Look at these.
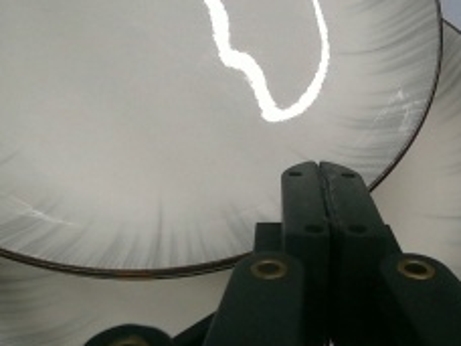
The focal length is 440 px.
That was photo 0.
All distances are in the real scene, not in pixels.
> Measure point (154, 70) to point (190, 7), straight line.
about 35 mm
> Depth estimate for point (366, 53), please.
about 169 mm
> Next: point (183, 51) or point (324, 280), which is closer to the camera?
point (324, 280)
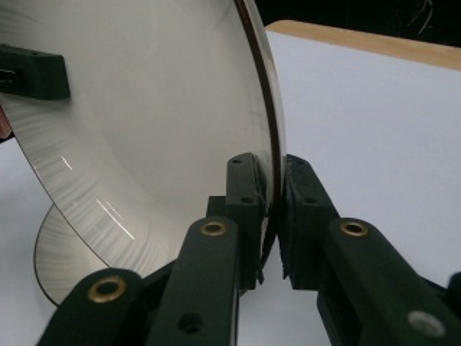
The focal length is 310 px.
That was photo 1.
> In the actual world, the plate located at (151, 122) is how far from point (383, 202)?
about 181 mm
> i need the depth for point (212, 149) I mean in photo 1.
about 131 mm
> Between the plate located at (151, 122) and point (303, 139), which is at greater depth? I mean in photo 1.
point (303, 139)
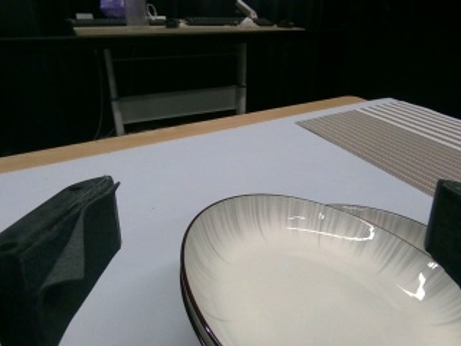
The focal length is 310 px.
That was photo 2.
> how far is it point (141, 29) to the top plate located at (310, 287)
about 1154 mm
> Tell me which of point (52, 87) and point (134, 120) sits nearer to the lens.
point (52, 87)
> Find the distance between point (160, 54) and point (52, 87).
about 542 mm
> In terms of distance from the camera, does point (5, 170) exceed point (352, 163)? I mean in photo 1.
yes
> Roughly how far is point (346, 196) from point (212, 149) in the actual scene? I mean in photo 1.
about 157 mm
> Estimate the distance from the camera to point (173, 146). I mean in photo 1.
about 153 mm
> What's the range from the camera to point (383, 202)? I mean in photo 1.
about 236 mm
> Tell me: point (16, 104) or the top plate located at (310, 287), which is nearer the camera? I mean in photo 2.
the top plate located at (310, 287)
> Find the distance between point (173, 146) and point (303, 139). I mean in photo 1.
about 188 mm
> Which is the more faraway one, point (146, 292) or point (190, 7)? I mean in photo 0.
point (190, 7)
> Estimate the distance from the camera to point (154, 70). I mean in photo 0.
about 183 mm
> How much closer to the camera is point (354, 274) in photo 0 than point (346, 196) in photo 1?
174 mm
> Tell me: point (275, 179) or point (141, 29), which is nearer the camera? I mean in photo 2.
point (275, 179)
